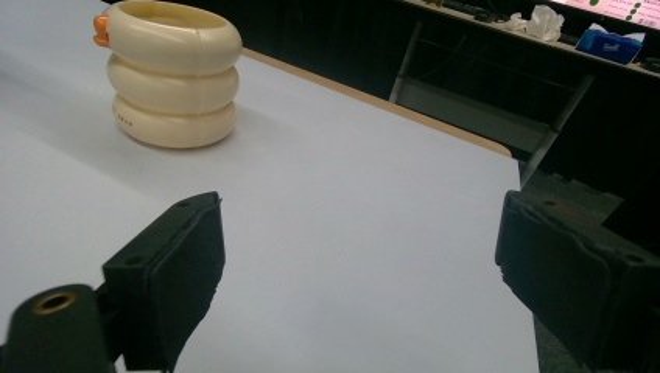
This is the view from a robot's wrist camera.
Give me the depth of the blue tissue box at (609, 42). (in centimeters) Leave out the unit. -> 108.6
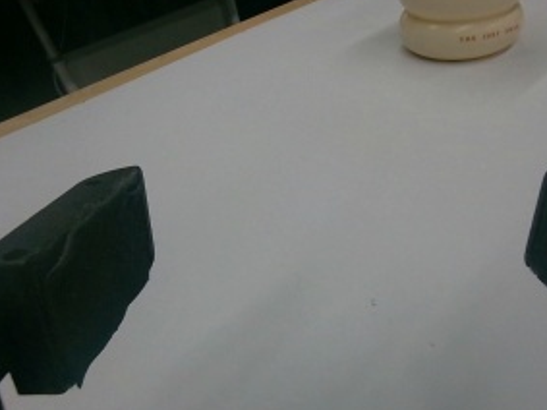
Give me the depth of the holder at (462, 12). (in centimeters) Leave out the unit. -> 31.2
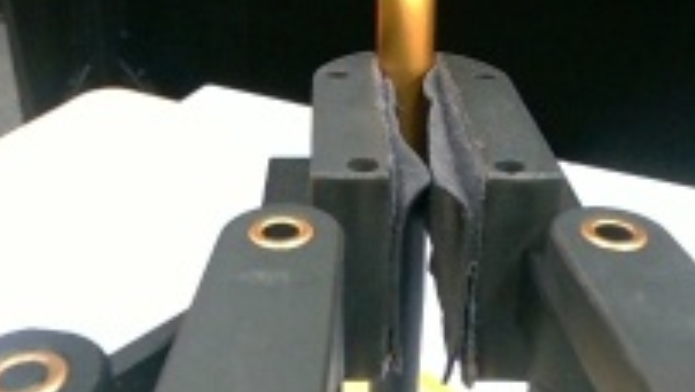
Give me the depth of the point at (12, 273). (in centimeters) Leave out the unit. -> 35.0
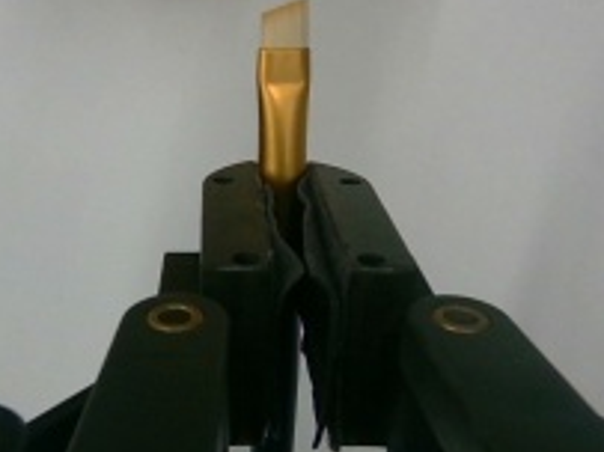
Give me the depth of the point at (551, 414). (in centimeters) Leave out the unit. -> 6.4
